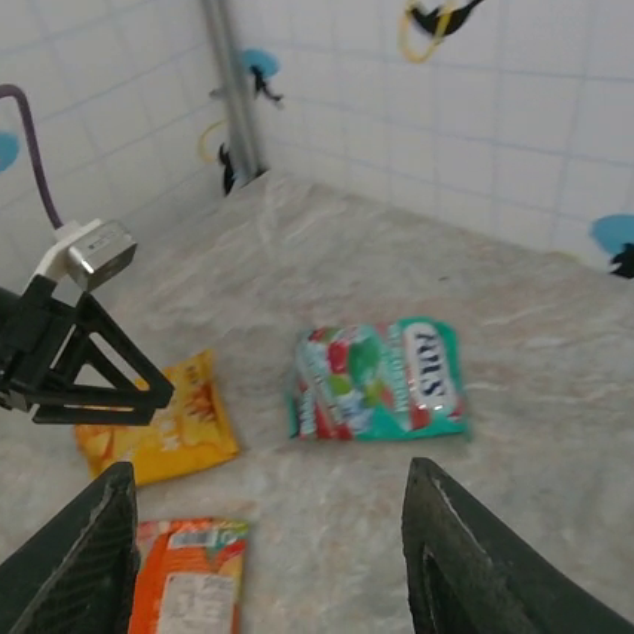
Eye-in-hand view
Question: my fingertips and the orange snack packet at [189, 437], less than 98 centimeters apart?
[1] Yes [2] No
Answer: 1

Question: What left-right shift would put the TCP in line with the teal packet at [383, 380]?
[1] 10.2 centimeters to the left [2] 10.2 centimeters to the right
Answer: 2

Question: how far away is the teal packet at [383, 380] from the camera in this shot
[1] 50.8 centimeters [2] 91.5 centimeters
Answer: 1

